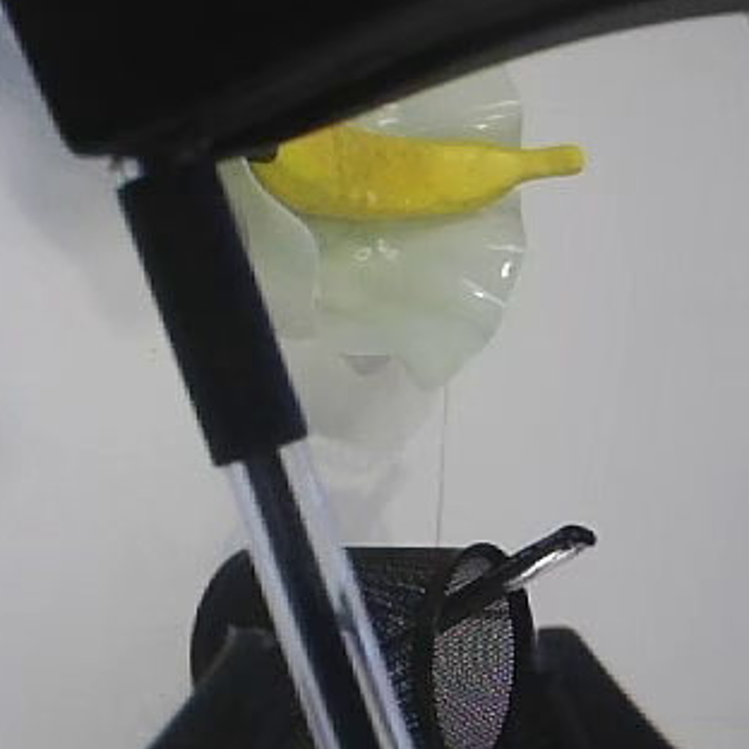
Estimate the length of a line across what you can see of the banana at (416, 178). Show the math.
Physical size: about 3.6 cm
Edge pixels: (413, 216), (421, 139)
Size in pixels = sqrt((421 - 413)^2 + (216 - 139)^2) = 77 px
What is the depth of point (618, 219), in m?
0.862
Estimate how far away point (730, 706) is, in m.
1.017
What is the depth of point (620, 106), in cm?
88.3
